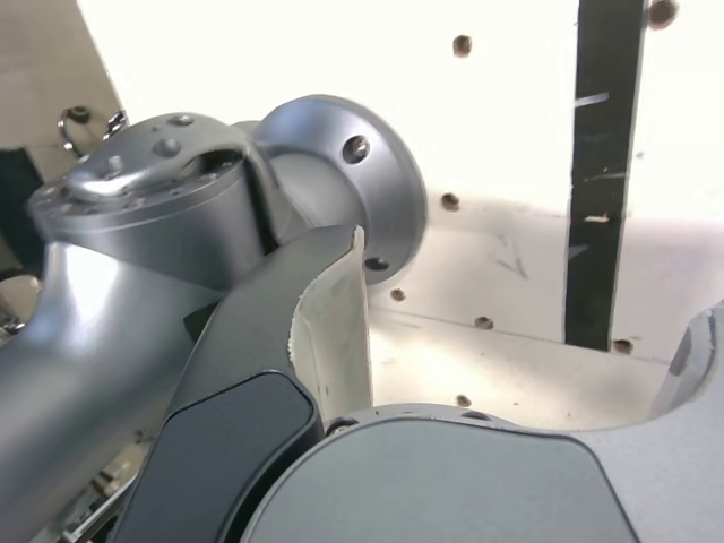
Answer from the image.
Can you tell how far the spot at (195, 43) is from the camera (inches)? Approx. 9.5 inches
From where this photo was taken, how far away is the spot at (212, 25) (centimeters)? Approx. 23.0 centimeters
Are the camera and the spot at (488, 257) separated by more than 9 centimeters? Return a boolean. True
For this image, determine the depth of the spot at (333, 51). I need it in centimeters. Approx. 20.3 centimeters
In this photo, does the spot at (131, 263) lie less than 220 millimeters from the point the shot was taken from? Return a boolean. True
